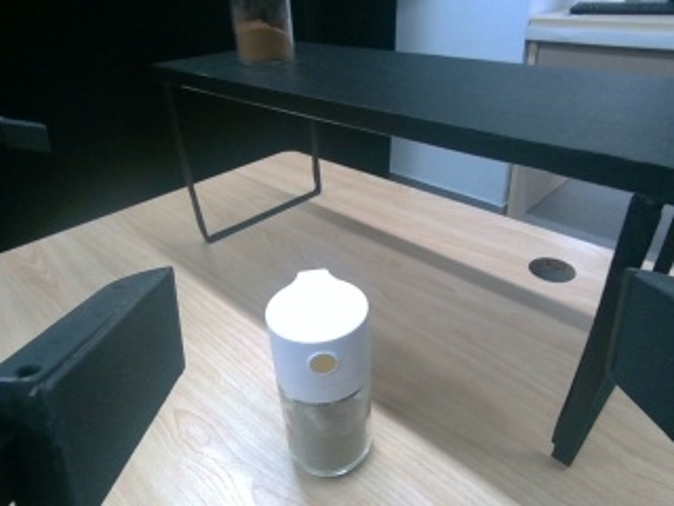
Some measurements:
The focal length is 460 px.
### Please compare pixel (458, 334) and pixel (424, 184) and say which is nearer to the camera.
Going with pixel (458, 334).

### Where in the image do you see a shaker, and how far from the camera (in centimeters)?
(316, 374), 30.5 centimetres

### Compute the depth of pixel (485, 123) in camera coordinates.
About 30.2 centimetres from the camera.

